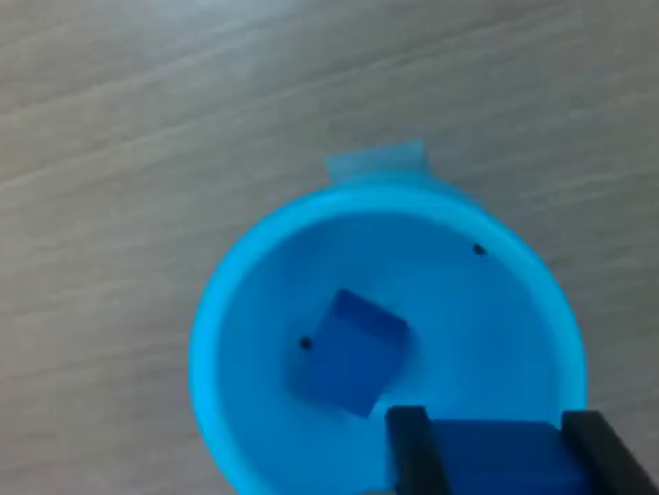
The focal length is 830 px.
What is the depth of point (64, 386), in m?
0.305
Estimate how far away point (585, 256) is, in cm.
27.4
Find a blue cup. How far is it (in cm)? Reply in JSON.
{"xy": [391, 235], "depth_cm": 27.2}
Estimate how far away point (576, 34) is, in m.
0.263
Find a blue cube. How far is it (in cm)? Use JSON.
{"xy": [354, 358], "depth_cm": 25.4}
